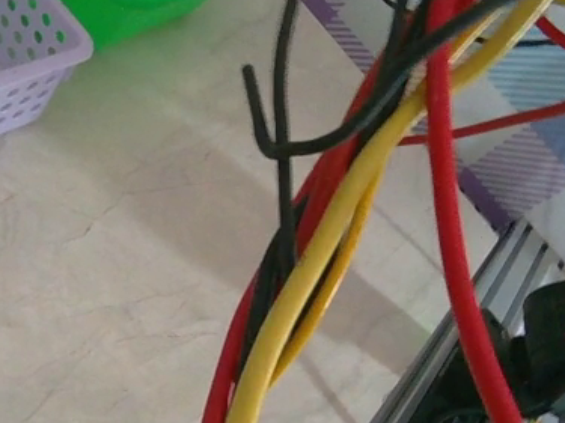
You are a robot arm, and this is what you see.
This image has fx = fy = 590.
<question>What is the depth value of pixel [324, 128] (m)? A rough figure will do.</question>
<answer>0.62 m</answer>
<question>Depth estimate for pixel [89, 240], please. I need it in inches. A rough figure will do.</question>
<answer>15 in</answer>
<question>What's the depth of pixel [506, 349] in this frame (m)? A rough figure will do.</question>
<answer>0.49 m</answer>
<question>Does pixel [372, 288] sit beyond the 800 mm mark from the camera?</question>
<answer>no</answer>
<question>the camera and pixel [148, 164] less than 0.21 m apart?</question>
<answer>no</answer>
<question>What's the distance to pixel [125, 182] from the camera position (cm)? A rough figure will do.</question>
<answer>43 cm</answer>
